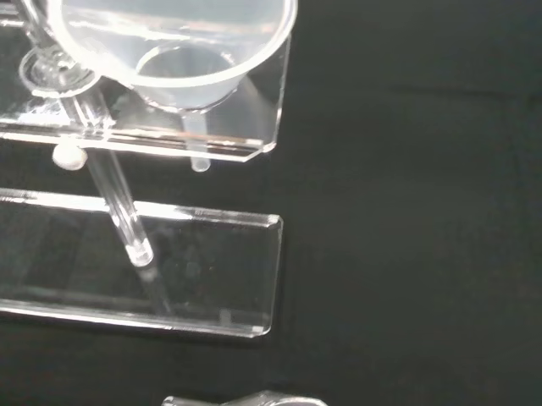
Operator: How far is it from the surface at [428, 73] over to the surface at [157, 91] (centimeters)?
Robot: Close to 38.1 centimeters.
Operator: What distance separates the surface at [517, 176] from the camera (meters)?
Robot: About 0.435 meters from the camera.
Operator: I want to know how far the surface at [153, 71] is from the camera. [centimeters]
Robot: Estimated at 21.7 centimeters.
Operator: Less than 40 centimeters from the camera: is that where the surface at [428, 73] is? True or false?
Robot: False.
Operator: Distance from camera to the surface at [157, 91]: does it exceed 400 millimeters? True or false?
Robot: False.
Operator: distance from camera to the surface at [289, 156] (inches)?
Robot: 17.4 inches, roughly.
